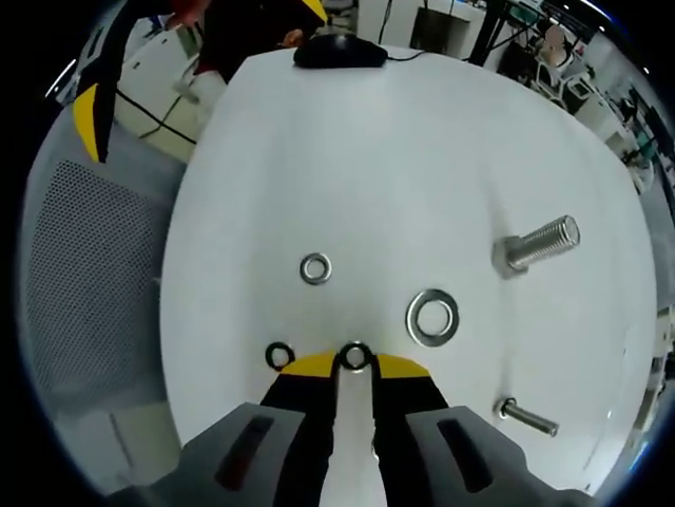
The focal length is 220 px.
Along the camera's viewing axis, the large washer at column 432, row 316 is 0.124 m out.
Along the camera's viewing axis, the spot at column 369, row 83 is 0.177 m out.
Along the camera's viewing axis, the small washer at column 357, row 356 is 0.119 m out.
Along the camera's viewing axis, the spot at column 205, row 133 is 0.166 m out.
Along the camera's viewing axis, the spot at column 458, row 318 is 0.123 m out.
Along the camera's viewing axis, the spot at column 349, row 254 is 0.134 m out.
